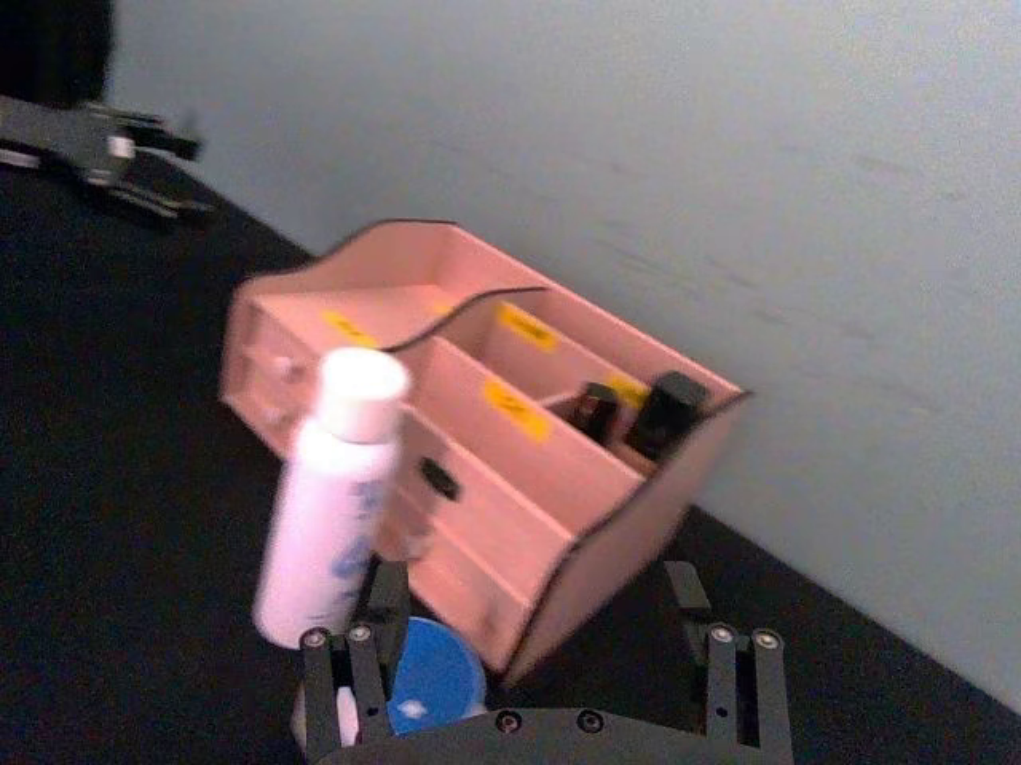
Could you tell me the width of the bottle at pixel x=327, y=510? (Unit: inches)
roughly 1.8 inches
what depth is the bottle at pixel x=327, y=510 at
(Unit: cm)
Estimated at 25.3 centimeters.
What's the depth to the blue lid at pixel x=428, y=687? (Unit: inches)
9.5 inches from the camera.
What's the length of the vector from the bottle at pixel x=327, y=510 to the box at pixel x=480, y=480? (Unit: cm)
Best guess: 8.4 centimeters.
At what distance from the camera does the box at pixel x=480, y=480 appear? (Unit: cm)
About 31.3 centimeters from the camera.
